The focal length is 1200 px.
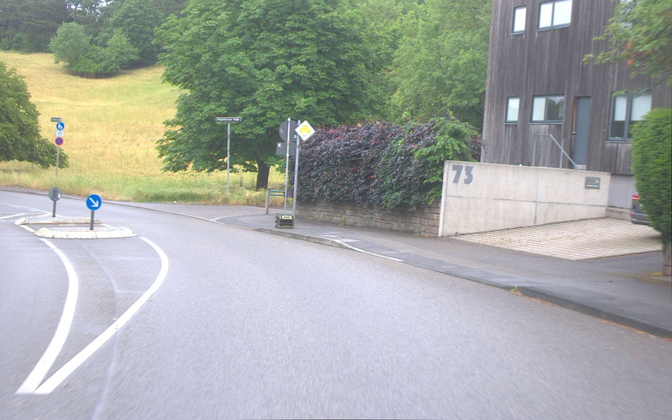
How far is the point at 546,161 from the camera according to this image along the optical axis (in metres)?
36.3

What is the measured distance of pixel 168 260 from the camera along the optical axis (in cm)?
2308

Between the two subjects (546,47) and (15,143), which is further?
(15,143)

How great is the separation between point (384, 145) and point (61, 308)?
64.7ft

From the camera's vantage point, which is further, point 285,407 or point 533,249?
point 533,249

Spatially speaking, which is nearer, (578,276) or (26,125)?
(578,276)

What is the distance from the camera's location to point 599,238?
2688 centimetres

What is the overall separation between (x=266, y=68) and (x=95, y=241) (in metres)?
27.1

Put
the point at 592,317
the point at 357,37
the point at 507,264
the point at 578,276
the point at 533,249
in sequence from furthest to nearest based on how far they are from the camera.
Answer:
the point at 357,37 > the point at 533,249 > the point at 507,264 > the point at 578,276 > the point at 592,317

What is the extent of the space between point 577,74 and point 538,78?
2.25 metres

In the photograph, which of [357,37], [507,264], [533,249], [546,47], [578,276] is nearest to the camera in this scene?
[578,276]

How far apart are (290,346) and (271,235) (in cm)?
2037

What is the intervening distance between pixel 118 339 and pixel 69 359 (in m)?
1.52

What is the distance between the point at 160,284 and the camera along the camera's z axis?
18.3 m

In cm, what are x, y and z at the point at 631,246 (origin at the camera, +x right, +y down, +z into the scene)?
(624, 85, 2515)

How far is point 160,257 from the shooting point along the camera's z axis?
78.7ft

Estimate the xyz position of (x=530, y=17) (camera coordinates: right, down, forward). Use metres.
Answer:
(6.21, -5.91, 37.84)

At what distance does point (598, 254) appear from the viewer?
80.0 feet

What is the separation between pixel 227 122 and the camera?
55.6 m

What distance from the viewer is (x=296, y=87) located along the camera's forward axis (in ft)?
183

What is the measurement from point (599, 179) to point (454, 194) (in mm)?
3978

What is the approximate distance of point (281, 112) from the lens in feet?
178

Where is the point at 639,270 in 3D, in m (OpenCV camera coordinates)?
(5.54, 1.16, 21.70)
